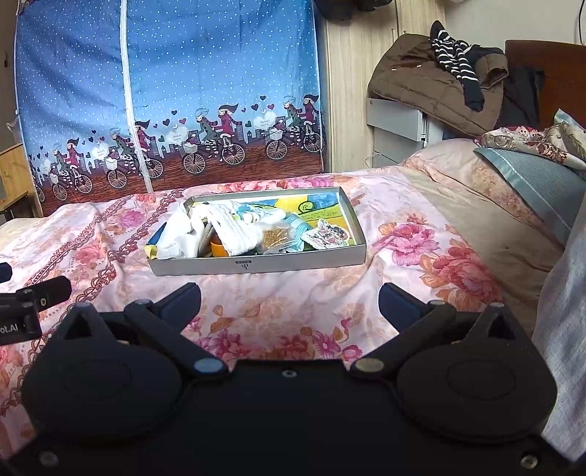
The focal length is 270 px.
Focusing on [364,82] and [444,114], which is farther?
[364,82]

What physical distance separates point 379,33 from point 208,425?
1.344m

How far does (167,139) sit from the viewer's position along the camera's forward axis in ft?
3.024

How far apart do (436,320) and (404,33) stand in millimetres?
1375

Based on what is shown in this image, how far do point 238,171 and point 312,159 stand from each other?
12.50 inches

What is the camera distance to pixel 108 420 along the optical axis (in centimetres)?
3.6

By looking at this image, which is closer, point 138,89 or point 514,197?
point 514,197

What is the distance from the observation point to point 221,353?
281mm

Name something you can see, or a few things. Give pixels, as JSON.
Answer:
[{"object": "small clear snack packet", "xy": [277, 234]}]

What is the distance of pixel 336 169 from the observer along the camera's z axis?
1173 millimetres

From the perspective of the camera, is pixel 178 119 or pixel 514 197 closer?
pixel 514 197

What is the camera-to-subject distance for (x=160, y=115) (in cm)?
87.2

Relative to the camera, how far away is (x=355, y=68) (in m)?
0.980

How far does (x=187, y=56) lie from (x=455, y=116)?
0.967 metres

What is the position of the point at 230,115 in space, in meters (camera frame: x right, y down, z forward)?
(-0.253, -0.481, 0.960)

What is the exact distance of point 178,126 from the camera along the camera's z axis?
915mm

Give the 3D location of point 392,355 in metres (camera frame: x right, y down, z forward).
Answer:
(0.025, 0.030, 0.064)

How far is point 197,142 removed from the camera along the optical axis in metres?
0.966
